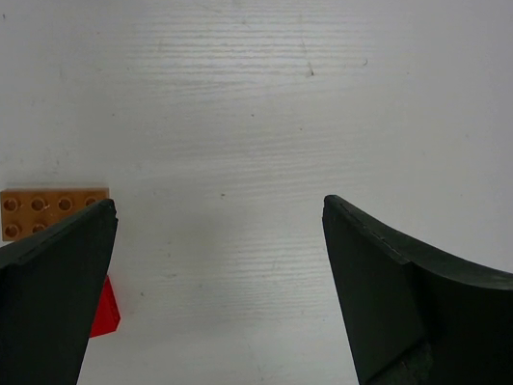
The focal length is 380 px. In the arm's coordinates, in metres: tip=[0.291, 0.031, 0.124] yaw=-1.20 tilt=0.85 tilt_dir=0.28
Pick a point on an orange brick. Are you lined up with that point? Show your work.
Orange brick: at (30, 210)
Going straight down, the gripper lands at: (210, 181)
Offset right in the image ≈ -0.110 m
Offset up in the image ≈ -0.015 m
Image right, in the arm's axes = (cos(yaw), sin(yaw)) = (cos(-1.20), sin(-1.20)) = (0.362, -0.932)
Image up, in the arm's axes = (-sin(yaw), cos(yaw)) = (0.932, 0.362)
Move = offset right · image right + offset up · image up = -0.110 · (0.362, -0.932) + (-0.015) · (0.932, 0.362) = (-0.054, 0.097) m
Goal = tip + move = (0.291, 0.031) + (-0.054, 0.097) = (0.237, 0.128) m
Distance to move = √((-0.054)² + 0.097²) = 0.111 m
Lined up (within 0.02 m)? 0.111 ≥ 0.02, so no
